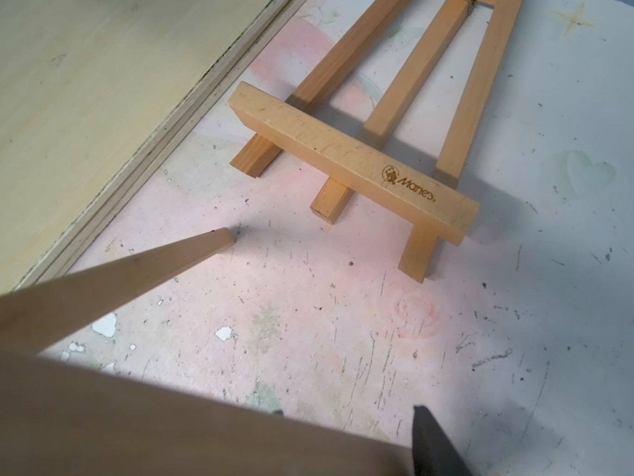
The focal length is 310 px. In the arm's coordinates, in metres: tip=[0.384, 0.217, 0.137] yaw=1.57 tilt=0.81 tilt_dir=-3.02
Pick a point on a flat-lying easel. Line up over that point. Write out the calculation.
Flat-lying easel: pixel (424, 199)
Going straight down, the gripper lands at: (365, 387)
Offset right in the picture ≈ 0.042 m
Offset up in the picture ≈ 0.102 m
Picture right, in the arm's axes = (cos(yaw), sin(yaw)) = (cos(1.57), sin(1.57)) = (0.001, 1.000)
Picture up, in the arm's axes = (-sin(yaw), cos(yaw)) = (-1.000, 0.001)
Move = offset right * picture right + offset up * picture up = 0.042 * (0.001, 1.000) + 0.102 * (-1.000, 0.001) = (-0.102, 0.042) m
Target = tip + move = (0.384, 0.217) + (-0.102, 0.042) = (0.282, 0.259) m
Distance to move = sqrt((-0.102)^2 + 0.042^2) = 0.110 m
Lined up before moving (within 0.02 m)? 0.110 >= 0.02, so no
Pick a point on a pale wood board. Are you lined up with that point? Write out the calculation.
Pale wood board: pixel (61, 81)
Going straight down, the gripper lands at: (365, 387)
Offset right in the picture ≈ -0.300 m
Offset up in the picture ≈ 0.261 m
Picture right, in the arm's axes = (cos(yaw), sin(yaw)) = (cos(1.57), sin(1.57)) = (0.001, 1.000)
Picture up, in the arm's axes = (-sin(yaw), cos(yaw)) = (-1.000, 0.001)
Move = offset right * picture right + offset up * picture up = -0.300 * (0.001, 1.000) + 0.261 * (-1.000, 0.001) = (-0.261, -0.300) m
Target = tip + move = (0.384, 0.217) + (-0.261, -0.300) = (0.123, -0.083) m
Distance to move = sqrt((-0.261)^2 + (-0.300)^2) = 0.398 m
Lined up (within 0.02 m)? 0.398 >= 0.02, so no
